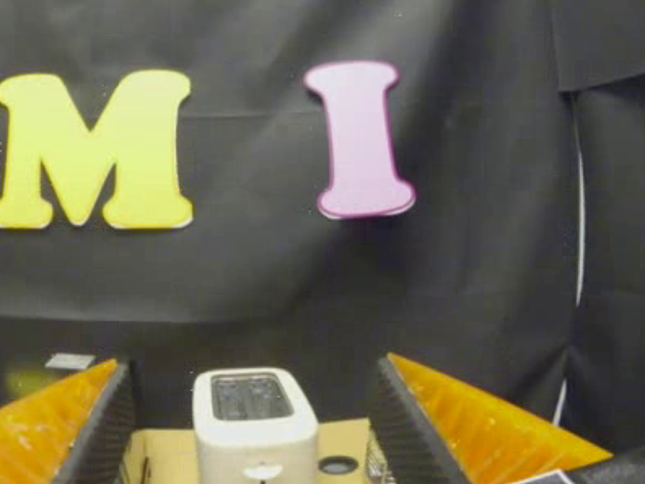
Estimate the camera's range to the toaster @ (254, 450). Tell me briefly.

The depth is 18.0 inches.

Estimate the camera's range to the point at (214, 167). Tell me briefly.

The depth is 33.5 inches.

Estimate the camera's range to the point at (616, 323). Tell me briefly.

The depth is 35.3 inches.

